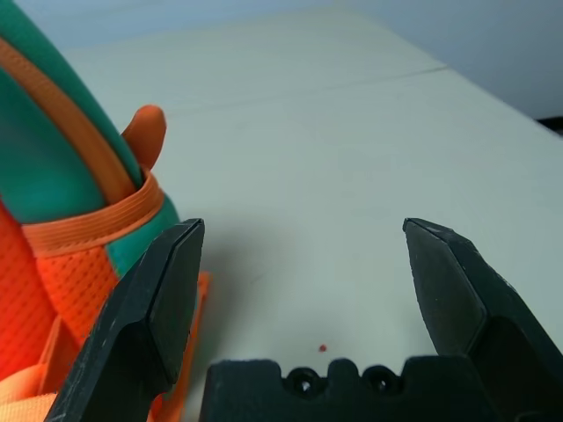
What distance is the backpack at 75,277 from the camera at? Reply in plain English.
5.1 inches.
How far is point 317,384 from where the picture was taken? Reply in plain English.
Somewhere near 2.4 inches.
How far into the scene is point 35,228, counting from the camera? Reply in plain English.
Roughly 4.9 inches from the viewpoint.
